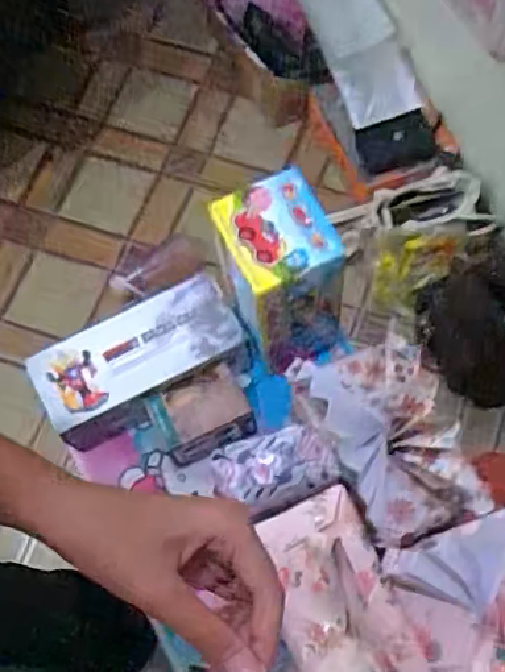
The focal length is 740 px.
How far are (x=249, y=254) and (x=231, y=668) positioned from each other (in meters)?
0.452

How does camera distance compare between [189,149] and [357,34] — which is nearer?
[357,34]

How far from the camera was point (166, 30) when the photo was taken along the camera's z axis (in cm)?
158.0

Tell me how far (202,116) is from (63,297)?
0.480 metres

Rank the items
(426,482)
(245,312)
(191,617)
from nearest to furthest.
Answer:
(191,617) < (426,482) < (245,312)

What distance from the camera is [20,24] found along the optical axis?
147.9cm

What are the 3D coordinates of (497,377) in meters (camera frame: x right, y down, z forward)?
(0.447, 0.079, 1.311)

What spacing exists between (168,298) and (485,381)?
73.4cm

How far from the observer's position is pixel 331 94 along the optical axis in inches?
56.25

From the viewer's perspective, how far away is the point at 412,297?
1.352 meters

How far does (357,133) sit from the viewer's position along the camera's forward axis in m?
1.427

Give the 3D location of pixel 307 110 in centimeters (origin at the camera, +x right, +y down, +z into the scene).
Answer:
(11.1, -42.9, 147.7)

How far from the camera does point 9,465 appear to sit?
342 millimetres

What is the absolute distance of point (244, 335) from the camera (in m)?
0.807

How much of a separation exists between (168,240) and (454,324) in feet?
1.890

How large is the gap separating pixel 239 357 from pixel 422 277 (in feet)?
2.020

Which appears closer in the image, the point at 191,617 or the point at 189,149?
the point at 191,617

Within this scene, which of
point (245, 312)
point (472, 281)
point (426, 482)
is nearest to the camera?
point (426, 482)

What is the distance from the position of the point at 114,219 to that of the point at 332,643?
112.3 centimetres

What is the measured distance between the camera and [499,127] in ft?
4.025

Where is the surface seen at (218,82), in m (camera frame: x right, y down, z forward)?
(-0.064, -0.502, 1.560)

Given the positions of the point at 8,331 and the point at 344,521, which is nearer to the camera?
the point at 344,521

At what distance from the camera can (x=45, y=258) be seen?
1492mm
